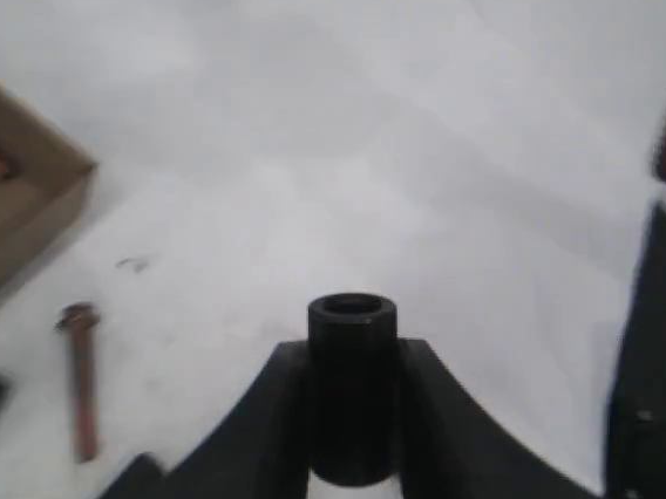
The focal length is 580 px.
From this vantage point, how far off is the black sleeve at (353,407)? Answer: About 10.5 cm
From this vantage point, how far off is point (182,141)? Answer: About 44.1 cm
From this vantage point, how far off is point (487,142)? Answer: About 58.4 cm
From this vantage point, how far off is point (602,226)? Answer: About 60.8 cm
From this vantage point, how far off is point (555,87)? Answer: About 60.2 cm
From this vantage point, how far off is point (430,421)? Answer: About 8.5 cm
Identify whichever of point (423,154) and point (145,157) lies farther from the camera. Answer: Point (423,154)
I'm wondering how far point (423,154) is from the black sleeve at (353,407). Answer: About 50.0 cm
